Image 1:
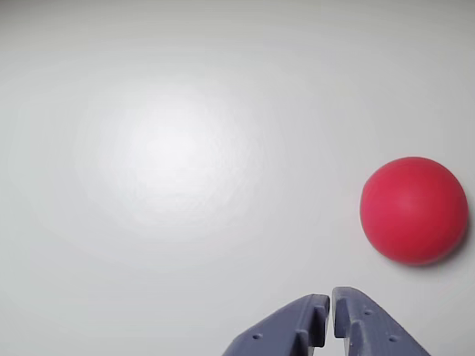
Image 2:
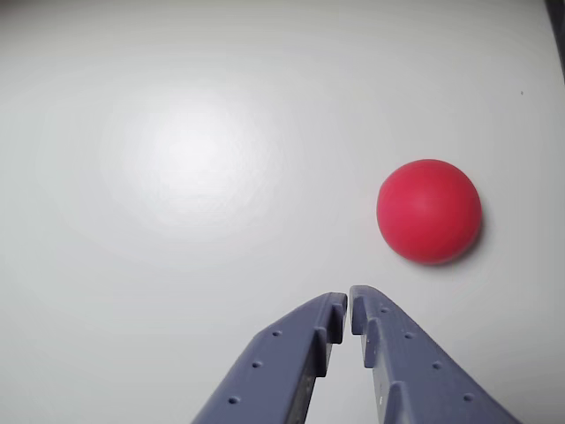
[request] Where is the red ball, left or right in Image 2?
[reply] Right
